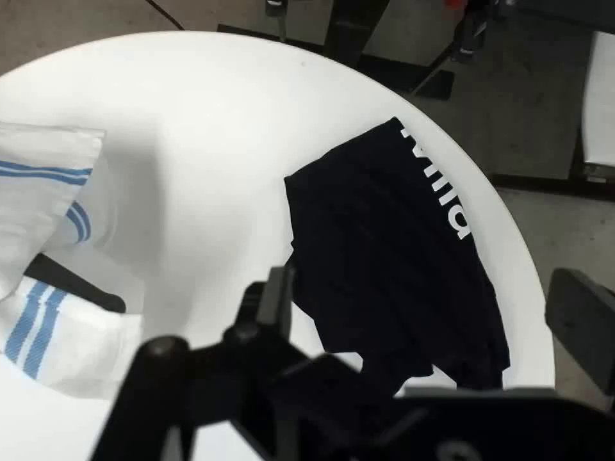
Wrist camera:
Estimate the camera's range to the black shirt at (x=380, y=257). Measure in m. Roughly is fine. Approximately 0.58 m.
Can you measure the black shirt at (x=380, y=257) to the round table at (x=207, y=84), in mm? My estimate is 295 mm.
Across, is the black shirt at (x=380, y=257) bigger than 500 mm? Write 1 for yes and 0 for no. 0
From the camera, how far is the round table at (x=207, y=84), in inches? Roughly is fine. It's about 22 in away.
